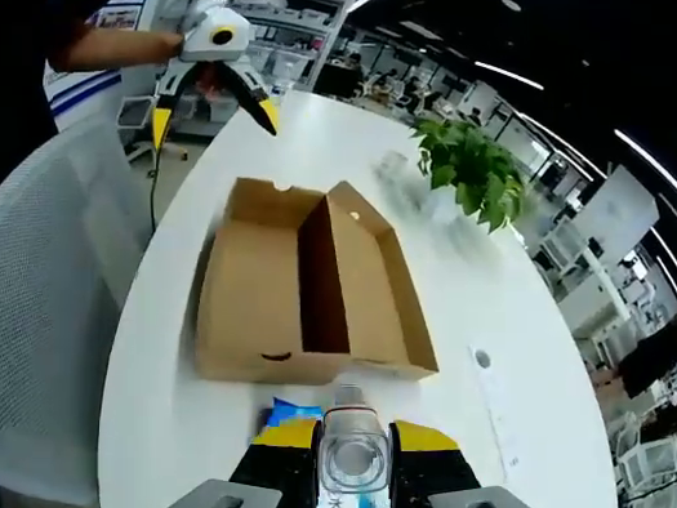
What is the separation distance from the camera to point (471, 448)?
29.8 centimetres

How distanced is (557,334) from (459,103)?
6303 mm

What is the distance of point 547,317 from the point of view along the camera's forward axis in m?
0.668

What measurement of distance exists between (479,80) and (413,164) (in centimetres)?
587.4

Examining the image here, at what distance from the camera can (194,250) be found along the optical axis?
38.5 cm

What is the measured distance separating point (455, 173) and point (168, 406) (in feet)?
2.277

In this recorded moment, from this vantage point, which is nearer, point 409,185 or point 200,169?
point 200,169

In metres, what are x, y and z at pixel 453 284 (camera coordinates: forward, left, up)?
(0.566, -0.254, -0.063)

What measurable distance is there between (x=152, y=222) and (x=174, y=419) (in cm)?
31.8

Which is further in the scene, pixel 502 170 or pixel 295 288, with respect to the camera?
pixel 502 170

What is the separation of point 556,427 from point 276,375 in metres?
0.620

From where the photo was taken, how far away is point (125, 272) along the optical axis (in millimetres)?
321

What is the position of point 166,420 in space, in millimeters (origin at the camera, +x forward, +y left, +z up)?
(210, 190, -170)

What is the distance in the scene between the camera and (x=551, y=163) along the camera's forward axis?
4355 millimetres

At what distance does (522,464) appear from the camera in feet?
0.951

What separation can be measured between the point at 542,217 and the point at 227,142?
16.528 ft

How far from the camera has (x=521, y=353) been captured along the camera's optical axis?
1.627 feet

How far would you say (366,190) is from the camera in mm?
720

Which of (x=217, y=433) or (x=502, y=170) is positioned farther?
(x=502, y=170)

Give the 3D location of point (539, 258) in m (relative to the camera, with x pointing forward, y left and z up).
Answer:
(2.638, -2.395, 0.035)

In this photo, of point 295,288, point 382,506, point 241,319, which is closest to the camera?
point 382,506

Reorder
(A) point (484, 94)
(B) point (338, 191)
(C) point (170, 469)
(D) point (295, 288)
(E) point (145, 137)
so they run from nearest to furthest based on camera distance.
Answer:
1. (C) point (170, 469)
2. (D) point (295, 288)
3. (B) point (338, 191)
4. (E) point (145, 137)
5. (A) point (484, 94)

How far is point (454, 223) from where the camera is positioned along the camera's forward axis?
0.801m
